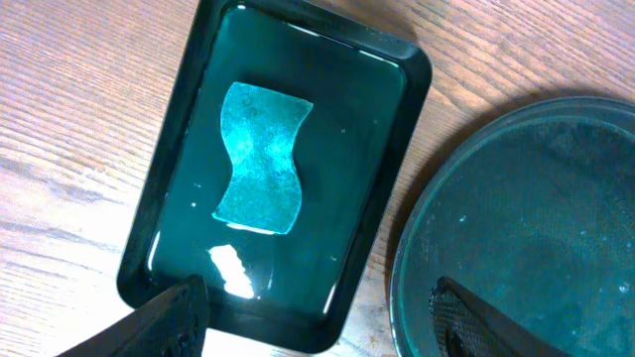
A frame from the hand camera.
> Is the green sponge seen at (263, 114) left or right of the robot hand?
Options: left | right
left
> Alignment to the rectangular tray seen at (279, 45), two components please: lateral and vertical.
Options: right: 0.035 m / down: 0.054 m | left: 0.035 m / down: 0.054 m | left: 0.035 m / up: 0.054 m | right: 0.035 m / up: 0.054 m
left: 0.035 m / up: 0.054 m
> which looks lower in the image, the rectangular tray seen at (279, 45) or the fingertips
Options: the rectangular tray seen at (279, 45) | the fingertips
the fingertips
